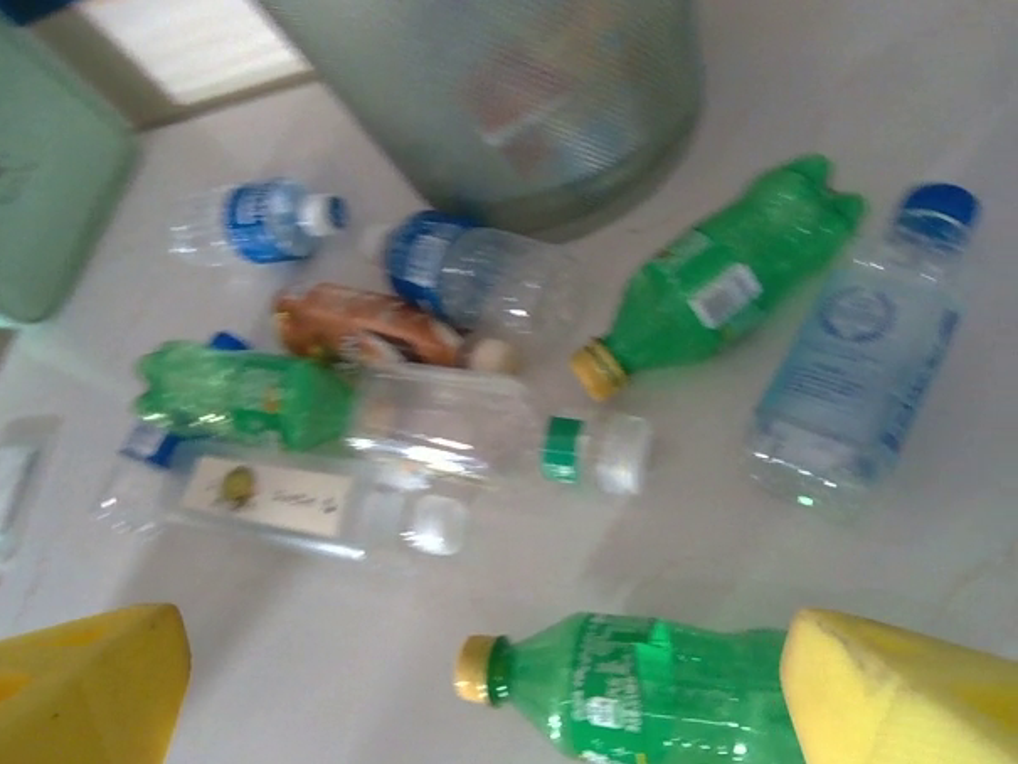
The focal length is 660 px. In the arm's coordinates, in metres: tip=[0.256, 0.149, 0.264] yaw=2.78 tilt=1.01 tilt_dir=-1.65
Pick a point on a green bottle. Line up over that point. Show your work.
Green bottle: at (641, 694)
Spot straight below the gripper: (688, 710)
Gap right in the image ≈ -0.016 m
Gap up in the image ≈ 0.007 m
Image right, in the arm's axes = (cos(yaw), sin(yaw)) = (cos(2.78), sin(2.78)) = (-0.935, 0.354)
Image up, in the arm's axes = (-sin(yaw), cos(yaw)) = (-0.354, -0.935)
Move = gap right × image right + gap up × image up = -0.016 × (-0.935, 0.354) + 0.007 × (-0.354, -0.935) = (0.012, -0.012) m
Goal = tip + move = (0.256, 0.149) + (0.012, -0.012) = (0.268, 0.137) m
Distance to move = √(0.012² + (-0.012)²) = 0.017 m
Lined up to begin with (within 0.02 m)? 0.017 < 0.02, so yes
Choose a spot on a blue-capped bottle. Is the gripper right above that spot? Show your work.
Blue-capped bottle: at (840, 404)
Spot straight below the gripper: (688, 710)
Gap right in the image ≈ 0.077 m
Gap up in the image ≈ 0.115 m
Image right, in the arm's axes = (cos(yaw), sin(yaw)) = (cos(2.78), sin(2.78)) = (-0.935, 0.354)
Image up, in the arm's axes = (-sin(yaw), cos(yaw)) = (-0.354, -0.935)
Move = gap right × image right + gap up × image up = 0.077 × (-0.935, 0.354) + 0.115 × (-0.354, -0.935) = (-0.113, -0.080) m
Goal = tip + move = (0.256, 0.149) + (-0.113, -0.080) = (0.143, 0.069) m
Distance to move = √((-0.113)² + (-0.080)²) = 0.138 m
Lined up (within 0.02 m)? 0.138 ≥ 0.02, so no
